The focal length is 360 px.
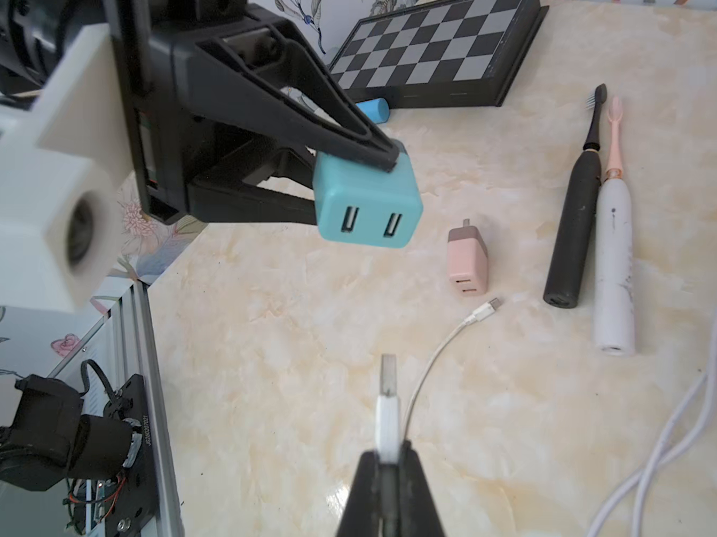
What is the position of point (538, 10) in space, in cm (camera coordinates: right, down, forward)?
(22.5, -29.7, 42.8)

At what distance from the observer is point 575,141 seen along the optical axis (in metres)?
0.334

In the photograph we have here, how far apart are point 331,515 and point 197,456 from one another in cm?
19.2

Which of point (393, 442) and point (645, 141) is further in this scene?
point (645, 141)

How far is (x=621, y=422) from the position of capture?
220mm

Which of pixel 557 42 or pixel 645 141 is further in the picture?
pixel 557 42

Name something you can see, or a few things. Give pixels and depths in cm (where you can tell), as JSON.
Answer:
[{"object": "thin white cable", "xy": [483, 311]}, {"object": "teal adapter", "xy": [365, 209], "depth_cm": 13.8}, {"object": "black electric toothbrush", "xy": [570, 214], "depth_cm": 28.1}, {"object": "white electric toothbrush", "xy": [613, 265], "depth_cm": 24.6}, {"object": "white USB plug", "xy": [387, 402], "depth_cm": 9.0}, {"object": "counter", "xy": [496, 520], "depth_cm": 23.4}]

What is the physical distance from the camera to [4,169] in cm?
8.2

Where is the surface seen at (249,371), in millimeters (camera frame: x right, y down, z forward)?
(-126, 113, 430)

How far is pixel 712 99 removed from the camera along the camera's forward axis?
0.918 ft

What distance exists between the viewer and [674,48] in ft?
1.053

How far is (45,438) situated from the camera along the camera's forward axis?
375 millimetres

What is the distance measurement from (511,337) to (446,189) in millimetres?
177

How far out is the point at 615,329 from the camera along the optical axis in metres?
0.227

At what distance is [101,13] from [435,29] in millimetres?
454

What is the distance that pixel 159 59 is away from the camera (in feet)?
0.408

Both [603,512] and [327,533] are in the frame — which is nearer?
[603,512]

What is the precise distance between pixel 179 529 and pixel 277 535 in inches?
5.47
